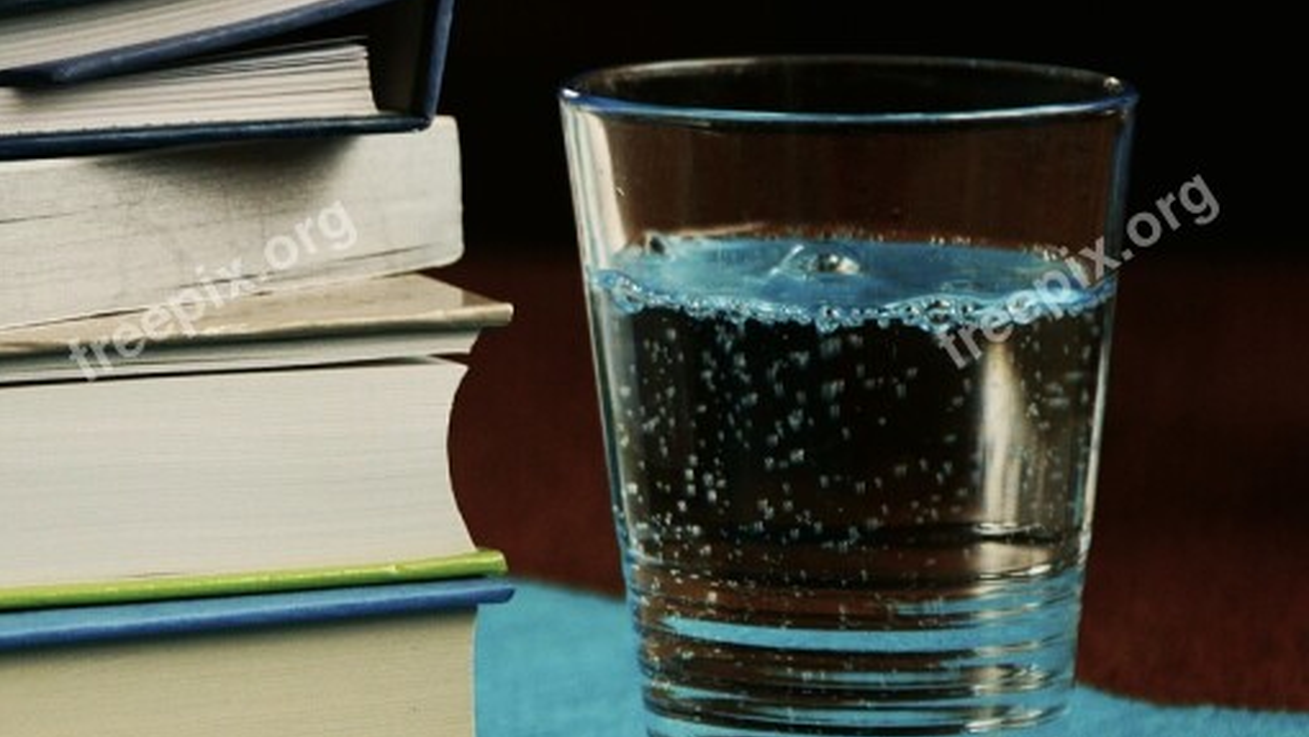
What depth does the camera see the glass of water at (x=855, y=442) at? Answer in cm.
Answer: Looks like 57.0 cm.
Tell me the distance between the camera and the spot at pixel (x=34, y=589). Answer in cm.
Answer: 57.1 cm, roughly.
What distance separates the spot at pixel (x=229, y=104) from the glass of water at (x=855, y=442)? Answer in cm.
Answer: It comes to 10.2 cm.
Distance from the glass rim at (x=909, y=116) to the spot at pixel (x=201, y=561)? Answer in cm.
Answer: 11.8 cm or so.
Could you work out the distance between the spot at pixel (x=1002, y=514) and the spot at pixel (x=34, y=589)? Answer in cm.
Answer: It comes to 13.8 cm.
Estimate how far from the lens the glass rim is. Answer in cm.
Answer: That's 56.3 cm.
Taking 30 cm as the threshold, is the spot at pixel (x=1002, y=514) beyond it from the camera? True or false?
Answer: true
